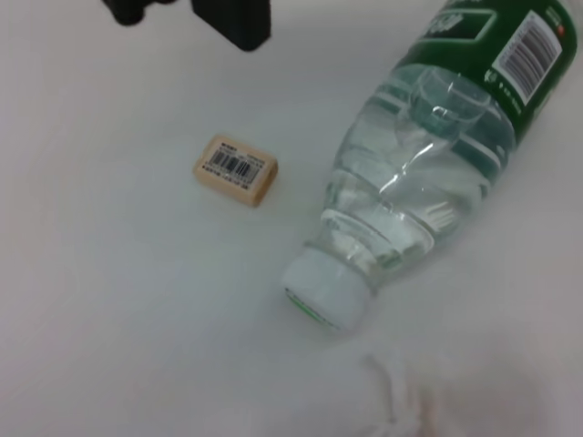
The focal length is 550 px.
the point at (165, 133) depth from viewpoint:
10.5 in
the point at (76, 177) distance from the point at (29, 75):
2.7 in
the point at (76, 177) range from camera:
10.2 in
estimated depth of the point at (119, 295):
9.3 in
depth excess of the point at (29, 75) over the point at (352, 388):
2.6 in
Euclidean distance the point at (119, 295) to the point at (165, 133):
3.2 in
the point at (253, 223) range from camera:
9.7 in
